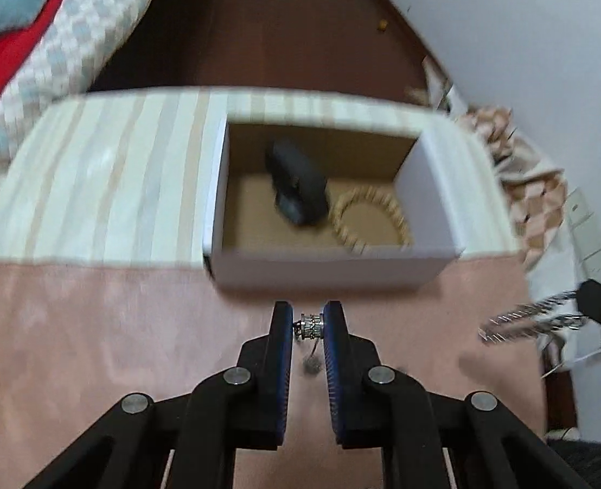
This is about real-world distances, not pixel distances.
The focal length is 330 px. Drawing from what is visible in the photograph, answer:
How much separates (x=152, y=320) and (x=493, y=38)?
122.2 centimetres

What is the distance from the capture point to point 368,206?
0.310m

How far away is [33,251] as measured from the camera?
233mm

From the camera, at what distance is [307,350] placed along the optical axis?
243 millimetres

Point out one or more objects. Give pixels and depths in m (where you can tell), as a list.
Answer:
- open white box [330,274]: 0.234 m
- blurred silver chain [531,320]
- pink cloth [86,344]: 0.212 m
- striped cloth [113,170]: 0.284 m
- small silver bead [311,326]: 0.129 m
- gold beaded bracelet [371,219]

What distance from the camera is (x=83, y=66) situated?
37.7 centimetres

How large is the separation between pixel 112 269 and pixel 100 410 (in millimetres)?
115

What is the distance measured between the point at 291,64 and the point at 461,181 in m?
0.996

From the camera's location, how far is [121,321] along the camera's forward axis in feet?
0.745

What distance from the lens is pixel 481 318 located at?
0.275m

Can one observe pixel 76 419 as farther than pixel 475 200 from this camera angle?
No

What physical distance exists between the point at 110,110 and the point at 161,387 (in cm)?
30.6

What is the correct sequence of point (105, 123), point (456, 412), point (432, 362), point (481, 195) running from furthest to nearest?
1. point (481, 195)
2. point (105, 123)
3. point (432, 362)
4. point (456, 412)

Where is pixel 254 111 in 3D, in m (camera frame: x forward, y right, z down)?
(0.345, -0.052, -0.146)

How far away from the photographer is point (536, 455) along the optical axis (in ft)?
0.139

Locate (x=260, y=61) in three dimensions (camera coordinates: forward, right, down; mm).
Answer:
(1097, -151, -675)

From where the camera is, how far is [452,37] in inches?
41.37

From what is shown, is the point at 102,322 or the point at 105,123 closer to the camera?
the point at 102,322
